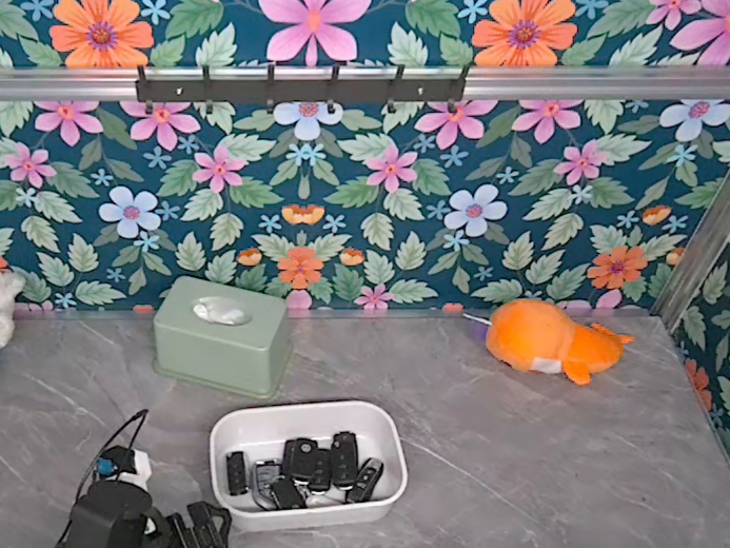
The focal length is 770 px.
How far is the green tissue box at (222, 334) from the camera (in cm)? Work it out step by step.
Endpoints: (217, 388), (227, 280)
Real size ≈ 15.7 cm
Apparent size = √((227 - 217)² + (388 - 280)²) = 108 px
Distance = focal length · real size / apparent size = 770 · 15.7 / 108 = 111.9 cm
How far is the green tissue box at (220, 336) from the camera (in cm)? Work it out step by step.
Endpoints: (153, 329), (288, 342)
Real size ≈ 19.4 cm
Apparent size = √((288 - 153)² + (342 - 329)²) = 136 px
Distance = focal length · real size / apparent size = 770 · 19.4 / 136 = 109.8 cm
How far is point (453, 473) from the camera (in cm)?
104.9
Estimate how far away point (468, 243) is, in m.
1.172
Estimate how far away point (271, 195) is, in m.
1.100
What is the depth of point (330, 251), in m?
1.171
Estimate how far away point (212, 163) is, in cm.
105.8
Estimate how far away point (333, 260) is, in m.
1.188
